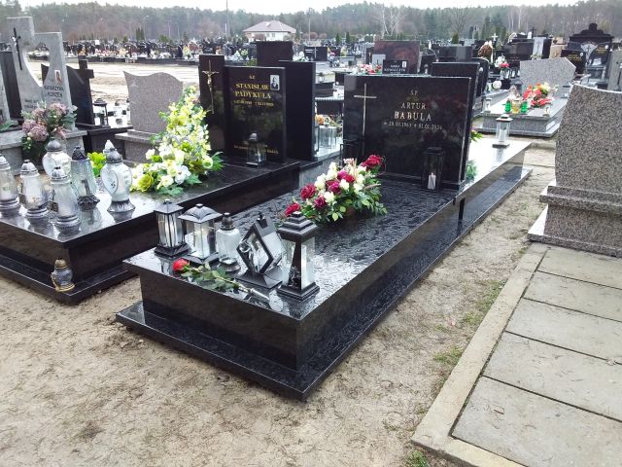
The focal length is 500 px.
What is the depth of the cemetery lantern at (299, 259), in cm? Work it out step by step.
Opposite edges: (298, 211), (298, 300)
Real span ≈ 37.5 cm
Apparent span = 300 - 211 = 89 px
Distance from the camera = focal length · real span / apparent span = 500 · 37.5 / 89 = 210.7 cm
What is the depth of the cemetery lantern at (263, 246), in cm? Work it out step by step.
Opposite edges: (261, 212), (258, 286)
Real span ≈ 32.6 cm
Apparent span = √((261 - 258)² + (286 - 212)²) = 74 px
Distance from the camera = focal length · real span / apparent span = 500 · 32.6 / 74 = 220.3 cm
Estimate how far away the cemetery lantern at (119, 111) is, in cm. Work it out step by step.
Opposite edges: (117, 100), (120, 125)
Real span ≈ 33.2 cm
Apparent span = √((120 - 117)² + (125 - 100)²) = 25 px
Distance from the camera = focal length · real span / apparent span = 500 · 33.2 / 25 = 664.0 cm
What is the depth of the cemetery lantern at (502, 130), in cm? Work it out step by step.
Opposite edges: (504, 113), (500, 147)
Real span ≈ 32.1 cm
Apparent span = √((504 - 500)² + (147 - 113)²) = 34 px
Distance from the camera = focal length · real span / apparent span = 500 · 32.1 / 34 = 472.1 cm
